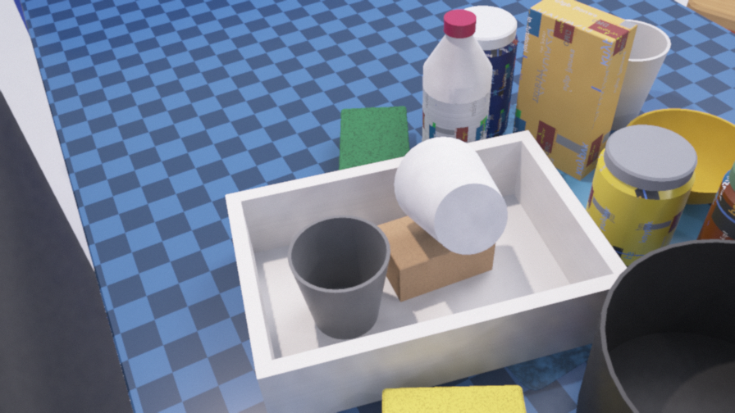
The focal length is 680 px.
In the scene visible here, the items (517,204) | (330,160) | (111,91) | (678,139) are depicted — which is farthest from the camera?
(111,91)

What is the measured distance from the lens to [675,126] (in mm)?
734

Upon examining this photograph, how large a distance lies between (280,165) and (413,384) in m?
0.32

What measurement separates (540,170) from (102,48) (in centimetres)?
66.0

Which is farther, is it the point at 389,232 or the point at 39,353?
the point at 39,353

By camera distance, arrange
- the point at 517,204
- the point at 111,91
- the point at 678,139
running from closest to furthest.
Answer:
1. the point at 678,139
2. the point at 517,204
3. the point at 111,91

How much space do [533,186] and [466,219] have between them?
0.544ft

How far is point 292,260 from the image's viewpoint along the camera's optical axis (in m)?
0.55

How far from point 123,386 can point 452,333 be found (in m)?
0.98

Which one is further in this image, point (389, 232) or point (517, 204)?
point (517, 204)

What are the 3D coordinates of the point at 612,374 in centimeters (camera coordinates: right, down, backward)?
(15.5, 10.6, -42.9)

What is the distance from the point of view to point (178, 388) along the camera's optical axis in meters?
0.57

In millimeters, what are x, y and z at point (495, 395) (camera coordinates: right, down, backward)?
(95, 142, -506)

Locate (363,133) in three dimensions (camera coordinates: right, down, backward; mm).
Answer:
(-4, -80, -735)

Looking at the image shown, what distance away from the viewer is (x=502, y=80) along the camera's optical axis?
2.344 feet

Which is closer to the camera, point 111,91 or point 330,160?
point 330,160

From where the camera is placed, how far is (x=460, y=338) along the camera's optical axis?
0.52 m

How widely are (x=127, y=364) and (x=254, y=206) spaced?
0.578 feet

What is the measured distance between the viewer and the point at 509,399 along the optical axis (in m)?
0.50

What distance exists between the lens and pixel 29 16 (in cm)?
104.1

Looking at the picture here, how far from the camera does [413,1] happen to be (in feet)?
3.34

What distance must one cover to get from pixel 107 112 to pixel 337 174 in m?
0.38

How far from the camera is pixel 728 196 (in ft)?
1.77
